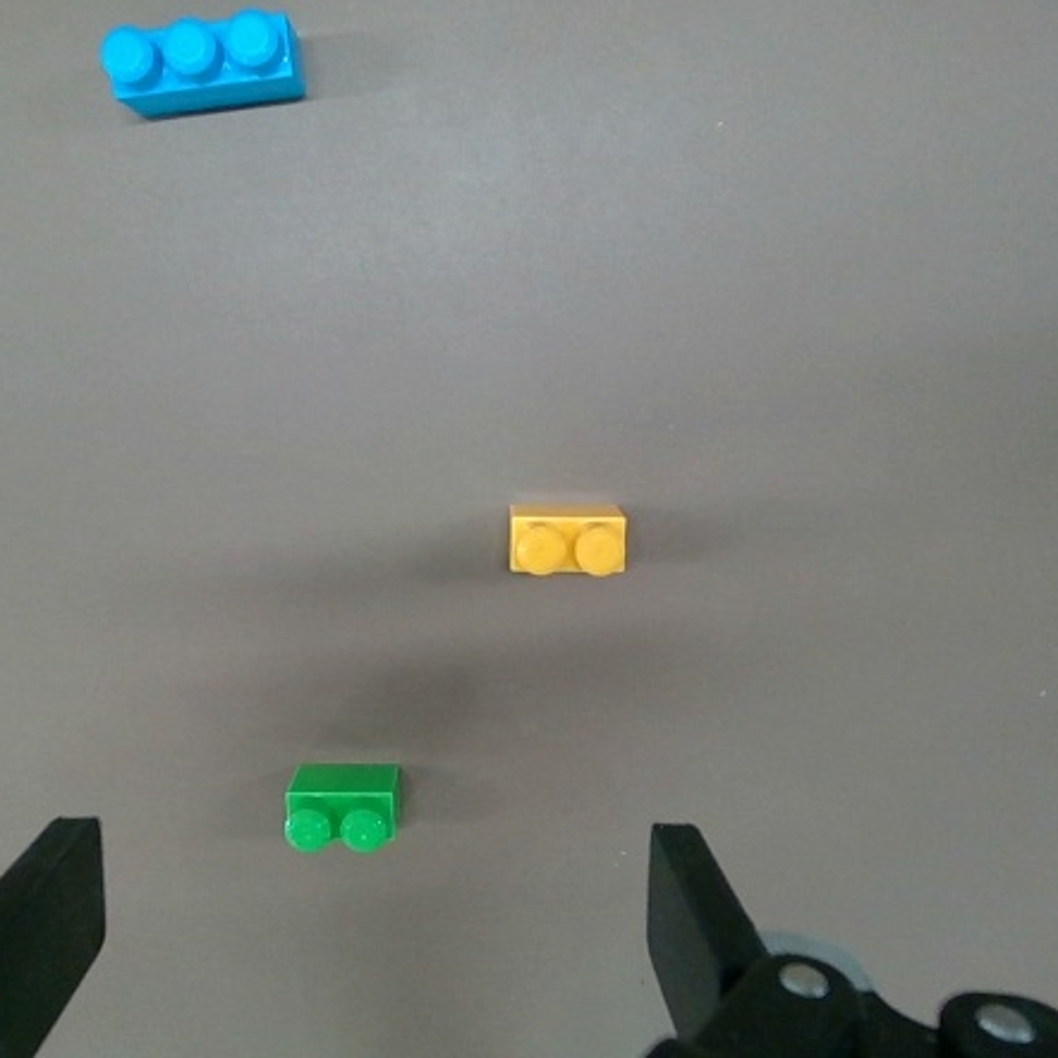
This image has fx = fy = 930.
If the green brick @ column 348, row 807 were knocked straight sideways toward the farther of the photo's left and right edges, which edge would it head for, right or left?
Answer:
right
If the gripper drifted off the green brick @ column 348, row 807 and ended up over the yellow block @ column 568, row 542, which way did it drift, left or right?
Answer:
right
